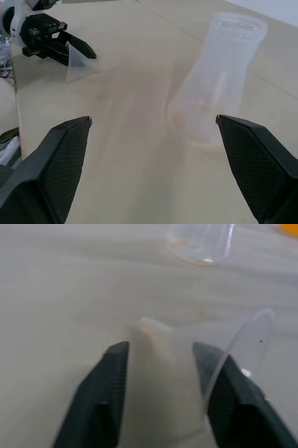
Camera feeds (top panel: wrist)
z offset point (161, 150) from point (54, 157) (centimeters) ... 14.9
point (111, 96) z-depth (centimeters) ... 26.5
farther one between point (23, 47) and point (166, 135) ... point (23, 47)
point (239, 121) depth (centimeters) ... 8.2
direct distance point (23, 47)–point (161, 150) (centimeters) ... 26.3
point (149, 123) depth (from camera) (centimeters) ... 23.6
point (54, 157) → point (166, 135) length (centimeters) ... 17.3
point (149, 123) to point (239, 121) dist (centimeters) ... 15.9
